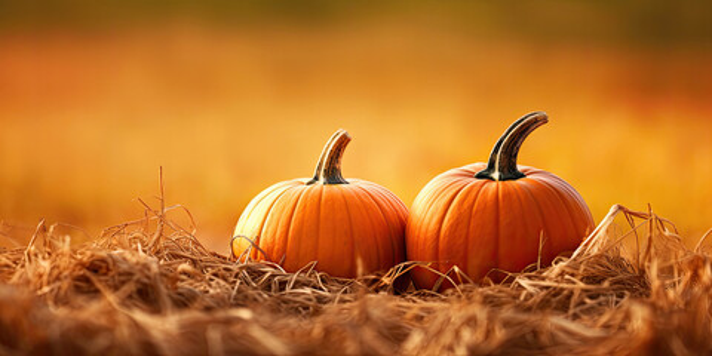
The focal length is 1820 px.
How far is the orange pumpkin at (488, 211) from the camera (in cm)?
195.7
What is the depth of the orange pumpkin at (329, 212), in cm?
199.6
